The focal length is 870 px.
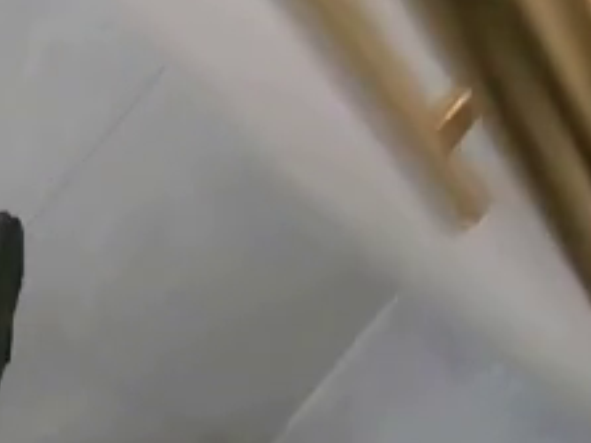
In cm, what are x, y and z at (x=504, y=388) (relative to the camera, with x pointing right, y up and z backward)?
(19.1, -15.3, -79.2)

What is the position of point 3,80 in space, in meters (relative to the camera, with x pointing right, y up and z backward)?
(-0.193, 0.093, -0.576)

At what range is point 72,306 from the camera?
690 mm

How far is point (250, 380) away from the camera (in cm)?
83.3

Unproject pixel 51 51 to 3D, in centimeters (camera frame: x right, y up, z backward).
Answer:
(-16.4, 11.3, -58.5)

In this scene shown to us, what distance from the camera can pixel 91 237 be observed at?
66.9cm

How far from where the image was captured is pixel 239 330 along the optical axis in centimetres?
79.7

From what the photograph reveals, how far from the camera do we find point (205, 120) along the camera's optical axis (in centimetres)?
67.4

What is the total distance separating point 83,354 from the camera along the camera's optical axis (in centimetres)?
71.4

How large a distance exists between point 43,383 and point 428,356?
364 mm

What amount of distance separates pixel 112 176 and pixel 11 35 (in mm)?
132

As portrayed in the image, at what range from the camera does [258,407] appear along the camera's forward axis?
85.3 cm

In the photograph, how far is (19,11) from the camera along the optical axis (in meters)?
0.561

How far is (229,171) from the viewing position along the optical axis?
2.328 feet

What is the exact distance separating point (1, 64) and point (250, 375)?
38.9 cm

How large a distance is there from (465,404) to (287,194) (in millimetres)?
257
